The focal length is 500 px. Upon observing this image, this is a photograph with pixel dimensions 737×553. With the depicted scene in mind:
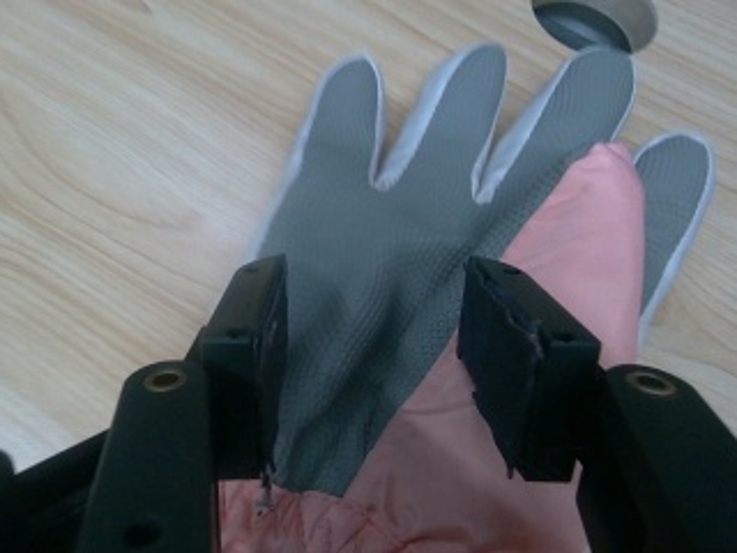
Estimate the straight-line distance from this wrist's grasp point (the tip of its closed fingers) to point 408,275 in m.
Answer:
0.012

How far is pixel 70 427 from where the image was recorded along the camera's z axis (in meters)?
0.127

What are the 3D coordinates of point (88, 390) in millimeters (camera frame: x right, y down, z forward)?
(-77, 31, 131)

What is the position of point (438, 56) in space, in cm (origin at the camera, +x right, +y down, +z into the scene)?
(2.6, -8.2, 18.8)

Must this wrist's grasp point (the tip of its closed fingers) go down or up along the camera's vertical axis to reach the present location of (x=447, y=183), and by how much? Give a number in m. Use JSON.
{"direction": "up", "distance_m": 0.030}

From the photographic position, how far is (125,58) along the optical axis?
17.3 centimetres

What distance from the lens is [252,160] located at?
0.163m

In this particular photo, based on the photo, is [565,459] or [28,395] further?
[28,395]

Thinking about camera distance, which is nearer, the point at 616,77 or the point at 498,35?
the point at 616,77

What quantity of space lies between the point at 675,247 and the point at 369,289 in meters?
0.087

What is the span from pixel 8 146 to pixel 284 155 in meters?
0.092

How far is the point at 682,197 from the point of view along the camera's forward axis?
0.146 m

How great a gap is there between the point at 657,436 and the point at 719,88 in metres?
0.189

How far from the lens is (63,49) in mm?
172

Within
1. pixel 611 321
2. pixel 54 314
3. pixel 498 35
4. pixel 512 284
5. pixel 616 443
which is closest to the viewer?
pixel 616 443

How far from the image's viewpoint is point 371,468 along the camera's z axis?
103 millimetres

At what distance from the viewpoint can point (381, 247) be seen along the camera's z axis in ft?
0.370

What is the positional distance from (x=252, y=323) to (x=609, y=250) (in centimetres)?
8.3

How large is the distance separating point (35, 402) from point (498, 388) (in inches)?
4.75

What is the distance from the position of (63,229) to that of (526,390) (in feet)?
0.462

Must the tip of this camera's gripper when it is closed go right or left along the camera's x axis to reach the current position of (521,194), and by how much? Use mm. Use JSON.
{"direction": "right", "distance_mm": 38}

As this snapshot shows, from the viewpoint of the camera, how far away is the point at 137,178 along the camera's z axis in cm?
15.6

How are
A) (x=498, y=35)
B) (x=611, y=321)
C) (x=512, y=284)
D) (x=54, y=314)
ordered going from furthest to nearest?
(x=498, y=35) → (x=54, y=314) → (x=611, y=321) → (x=512, y=284)

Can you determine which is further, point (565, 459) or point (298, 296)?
point (298, 296)

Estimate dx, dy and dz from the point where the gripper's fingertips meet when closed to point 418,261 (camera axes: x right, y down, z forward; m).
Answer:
(0.012, -0.010, 0.002)

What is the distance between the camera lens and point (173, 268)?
14.7cm

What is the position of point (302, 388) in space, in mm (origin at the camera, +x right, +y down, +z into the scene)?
(-13, 22, 99)
